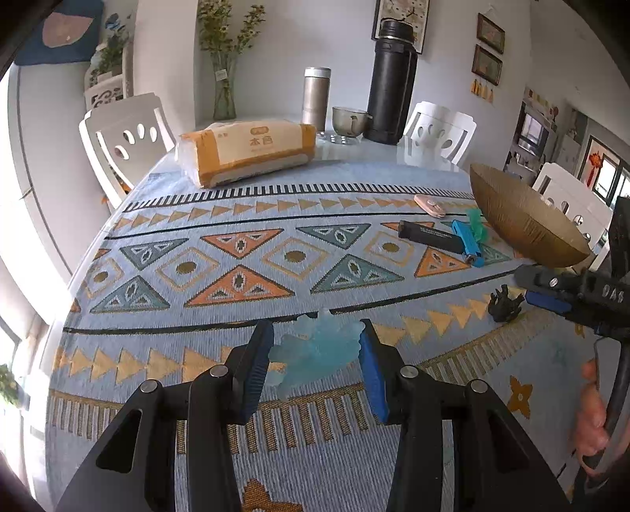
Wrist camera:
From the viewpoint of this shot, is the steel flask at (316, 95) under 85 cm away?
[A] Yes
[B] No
[A] Yes
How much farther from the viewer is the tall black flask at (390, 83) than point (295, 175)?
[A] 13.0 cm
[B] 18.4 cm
[A] 13.0 cm
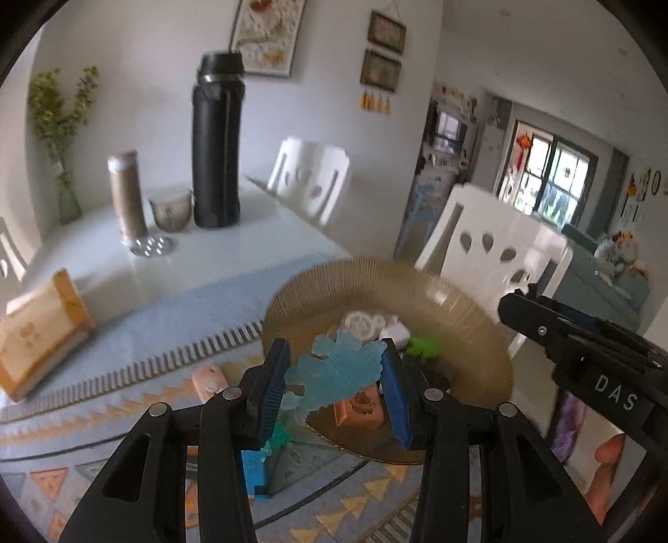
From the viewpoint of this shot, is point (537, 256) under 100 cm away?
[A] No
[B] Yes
[B] Yes
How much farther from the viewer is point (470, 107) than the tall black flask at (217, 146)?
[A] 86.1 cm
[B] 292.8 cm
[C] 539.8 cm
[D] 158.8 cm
[B] 292.8 cm
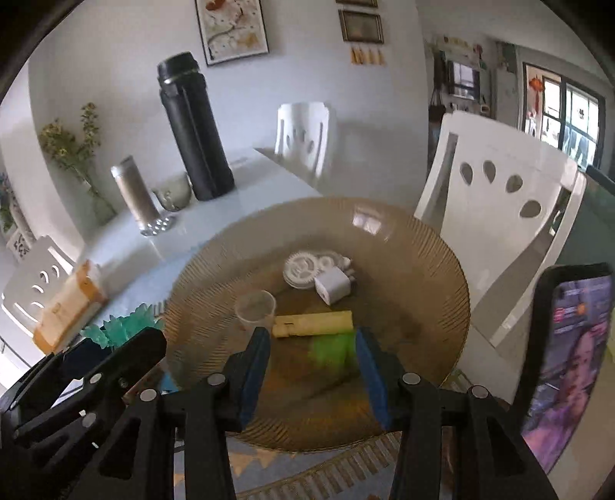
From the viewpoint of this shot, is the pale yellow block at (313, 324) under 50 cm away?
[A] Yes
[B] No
[A] Yes
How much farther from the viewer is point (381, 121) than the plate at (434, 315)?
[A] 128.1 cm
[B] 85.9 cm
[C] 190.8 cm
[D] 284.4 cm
[B] 85.9 cm
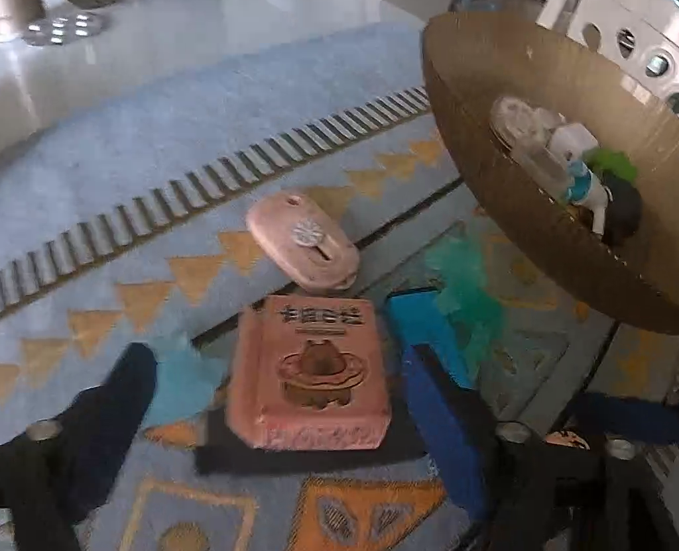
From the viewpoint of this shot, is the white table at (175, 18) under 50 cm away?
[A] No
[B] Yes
[B] Yes
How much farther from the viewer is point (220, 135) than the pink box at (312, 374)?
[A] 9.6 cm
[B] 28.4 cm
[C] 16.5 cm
[A] 9.6 cm
